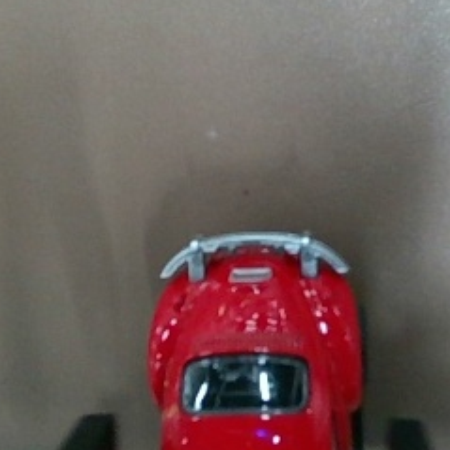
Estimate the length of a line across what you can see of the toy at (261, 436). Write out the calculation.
Real span: about 4.0 cm
Edge pixels: (162, 439), (358, 434)
Span in the image = sqrt((358 - 162)^2 + (439 - 434)^2) = 196 px
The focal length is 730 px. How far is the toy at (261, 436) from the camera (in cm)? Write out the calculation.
Depth = focal length * real span / span in the image = 730 * 4.0 / 196 = 14.9 cm
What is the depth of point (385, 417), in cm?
17.0
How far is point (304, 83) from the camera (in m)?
0.159
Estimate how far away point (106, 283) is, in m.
0.168
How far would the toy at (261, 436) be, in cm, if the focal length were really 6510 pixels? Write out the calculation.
Depth = focal length * real span / span in the image = 6510 * 4.0 / 196 = 132.9 cm
